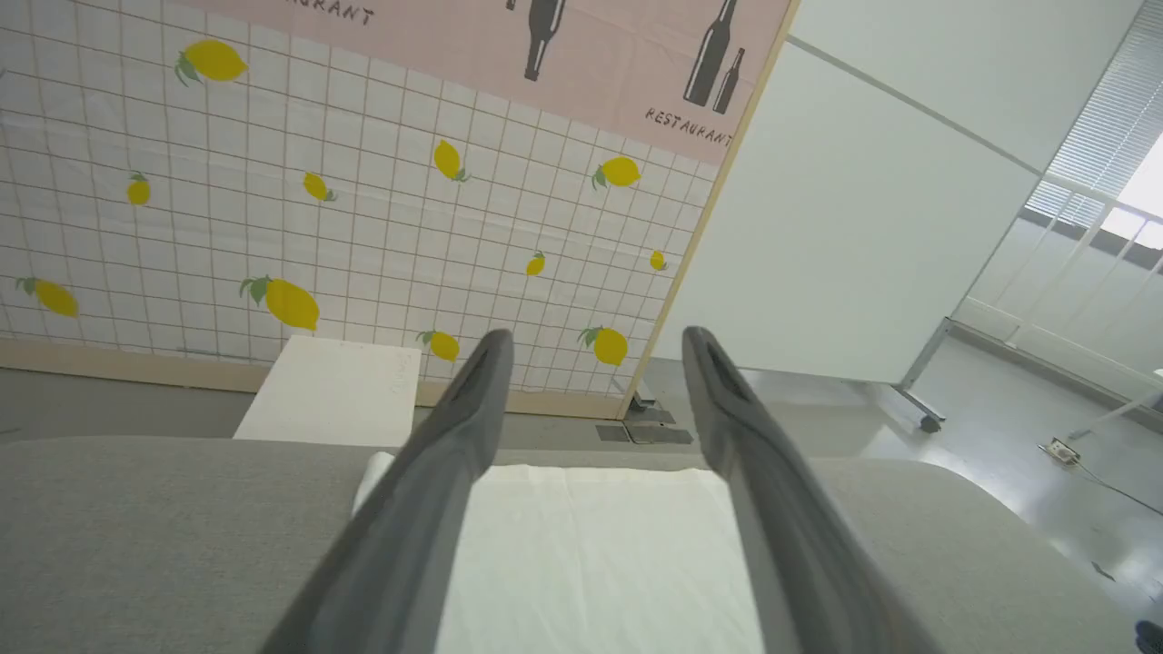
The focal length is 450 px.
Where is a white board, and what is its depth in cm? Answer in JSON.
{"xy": [869, 201], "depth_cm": 114.6}
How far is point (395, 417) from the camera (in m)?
0.668
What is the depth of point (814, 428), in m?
1.383
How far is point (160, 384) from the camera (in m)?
0.748
